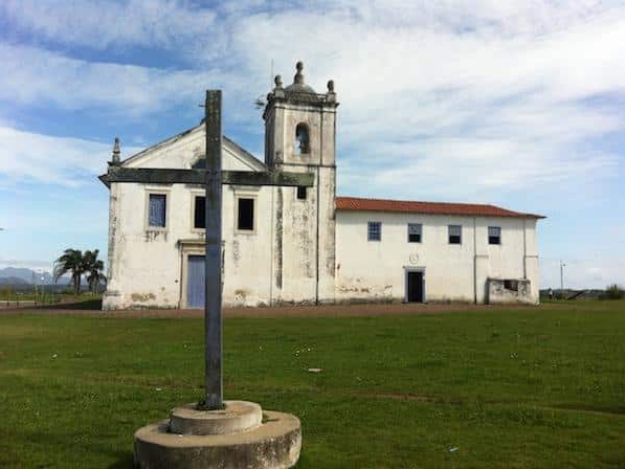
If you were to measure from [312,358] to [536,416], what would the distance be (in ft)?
17.5

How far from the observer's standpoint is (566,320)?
1899 cm

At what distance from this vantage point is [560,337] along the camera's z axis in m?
14.0

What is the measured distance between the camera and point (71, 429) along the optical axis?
637 cm

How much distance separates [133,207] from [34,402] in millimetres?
19864

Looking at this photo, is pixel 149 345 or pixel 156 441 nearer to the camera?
pixel 156 441

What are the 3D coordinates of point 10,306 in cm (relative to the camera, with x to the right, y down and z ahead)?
(-1625, 386, 3170)

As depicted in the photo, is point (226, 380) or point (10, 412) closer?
point (10, 412)

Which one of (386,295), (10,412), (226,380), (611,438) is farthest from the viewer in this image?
(386,295)

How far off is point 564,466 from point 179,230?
23562 millimetres

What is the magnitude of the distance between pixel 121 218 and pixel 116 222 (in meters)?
0.29

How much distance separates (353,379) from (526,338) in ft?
20.6

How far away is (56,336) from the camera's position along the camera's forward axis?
51.2ft

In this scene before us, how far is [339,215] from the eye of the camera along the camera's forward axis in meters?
30.7

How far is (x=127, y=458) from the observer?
5.41 m

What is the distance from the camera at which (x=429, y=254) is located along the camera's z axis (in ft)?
105

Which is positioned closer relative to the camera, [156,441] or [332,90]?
[156,441]

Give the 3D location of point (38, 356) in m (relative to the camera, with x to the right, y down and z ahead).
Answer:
(-5.58, 2.48, 11.96)

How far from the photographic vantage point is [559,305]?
105ft

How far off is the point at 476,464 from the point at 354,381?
407cm

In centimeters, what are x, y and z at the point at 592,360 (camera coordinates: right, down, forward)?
(499, 225, 1048)

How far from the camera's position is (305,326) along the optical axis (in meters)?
17.7

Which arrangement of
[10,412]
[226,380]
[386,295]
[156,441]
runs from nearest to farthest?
[156,441], [10,412], [226,380], [386,295]
